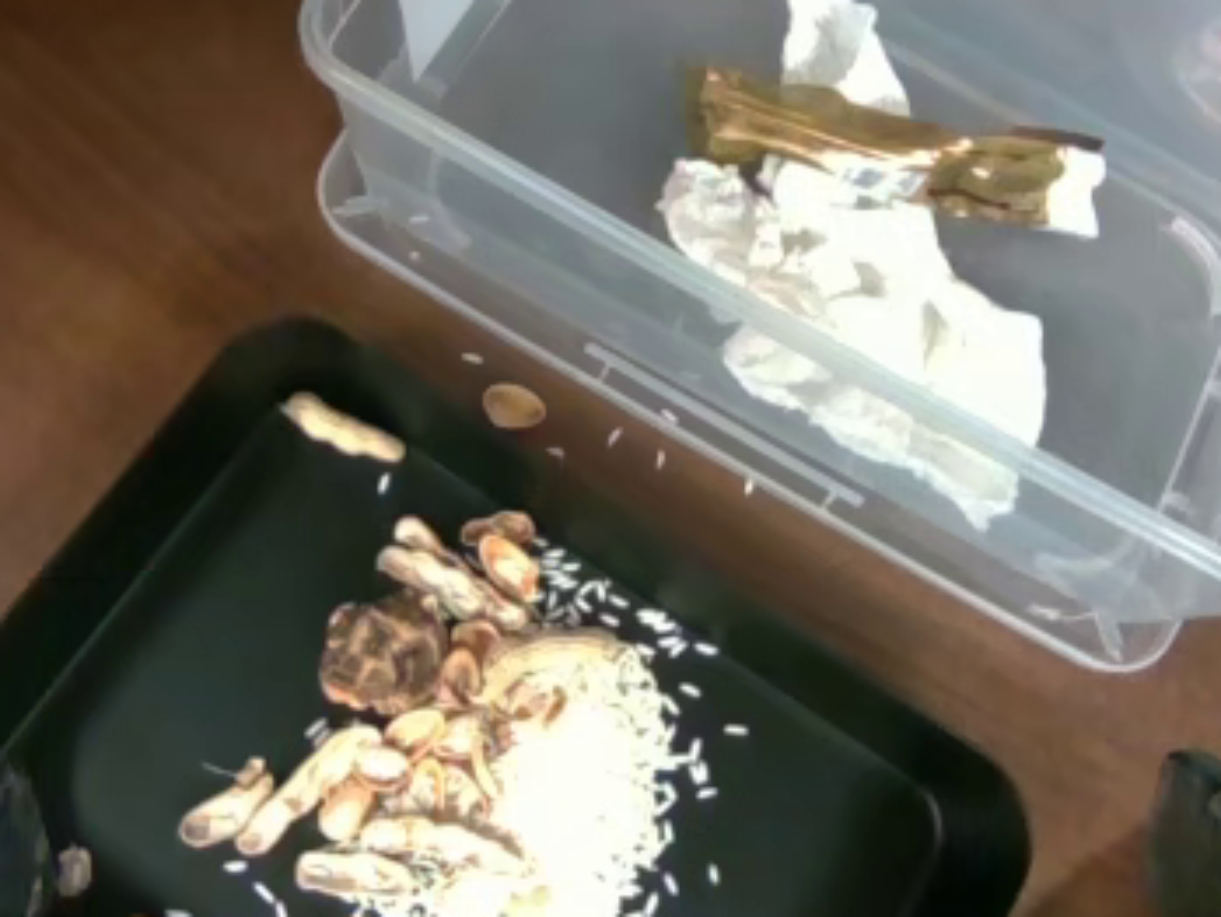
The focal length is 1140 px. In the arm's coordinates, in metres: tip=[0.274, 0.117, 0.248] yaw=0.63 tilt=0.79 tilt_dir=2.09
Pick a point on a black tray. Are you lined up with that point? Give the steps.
Black tray: pixel (82, 659)
Where the gripper would land if it went straight down: (508, 810)
Offset right in the image ≈ -0.126 m
Offset up in the image ≈ 0.041 m
Image right, in the arm's axes = (cos(yaw), sin(yaw)) = (cos(0.63), sin(0.63)) = (0.808, 0.589)
Image up, in the arm's axes = (-sin(yaw), cos(yaw)) = (-0.589, 0.808)
Move = offset right · image right + offset up · image up = -0.126 · (0.808, 0.589) + 0.041 · (-0.589, 0.808) = (-0.126, -0.041) m
Goal = tip + move = (0.274, 0.117) + (-0.126, -0.041) = (0.148, 0.076) m
Length of the move = √((-0.126)² + (-0.041)²) = 0.133 m
Lined up (within 0.02 m)? 0.133 ≥ 0.02, so no
